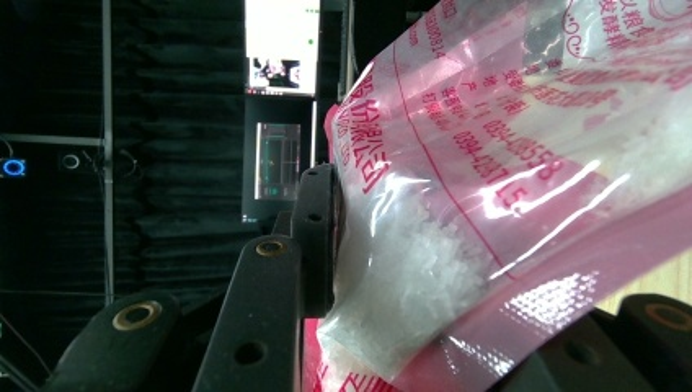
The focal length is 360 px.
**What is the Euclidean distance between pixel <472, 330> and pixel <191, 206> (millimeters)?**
approx. 2377 millimeters

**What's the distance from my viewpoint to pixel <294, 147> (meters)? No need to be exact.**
approx. 1.83 meters

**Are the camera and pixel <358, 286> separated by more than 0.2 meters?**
nope

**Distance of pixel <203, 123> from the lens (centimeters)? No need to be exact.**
approx. 218 centimeters

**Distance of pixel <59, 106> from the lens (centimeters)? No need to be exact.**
approx. 213 centimeters

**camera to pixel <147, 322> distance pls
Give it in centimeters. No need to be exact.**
approx. 6 centimeters

